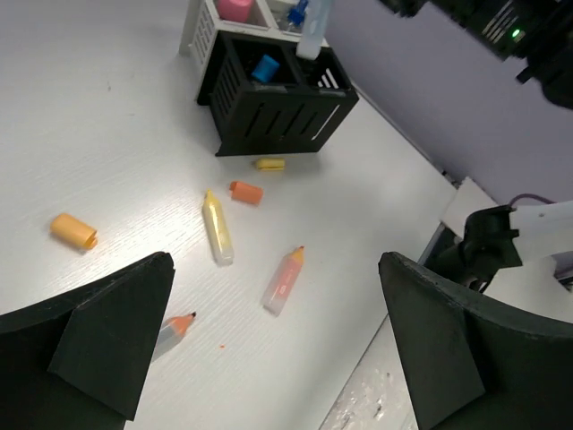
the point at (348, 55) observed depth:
80.5 centimetres.
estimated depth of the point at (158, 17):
60.5 centimetres.
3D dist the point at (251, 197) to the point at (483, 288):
38.5 centimetres.
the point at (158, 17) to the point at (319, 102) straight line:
35.1 centimetres.
